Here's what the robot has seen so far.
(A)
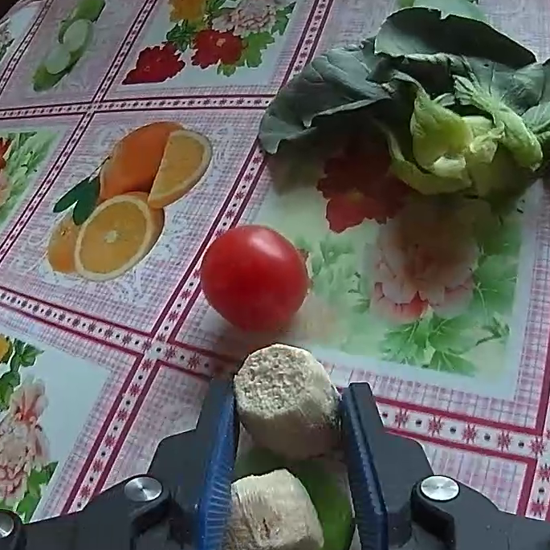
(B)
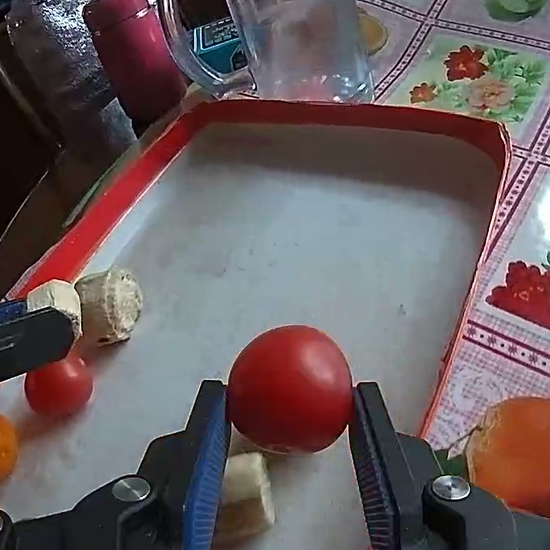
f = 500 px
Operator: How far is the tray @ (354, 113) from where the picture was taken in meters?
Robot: 0.269 metres
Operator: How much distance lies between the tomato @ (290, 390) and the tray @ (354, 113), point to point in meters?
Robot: 0.200 metres
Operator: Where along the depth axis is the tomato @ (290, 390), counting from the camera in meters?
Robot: 0.110 metres
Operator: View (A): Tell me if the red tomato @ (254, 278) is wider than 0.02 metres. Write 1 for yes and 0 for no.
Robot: 1
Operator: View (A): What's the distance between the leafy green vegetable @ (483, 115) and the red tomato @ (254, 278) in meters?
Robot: 0.089 metres
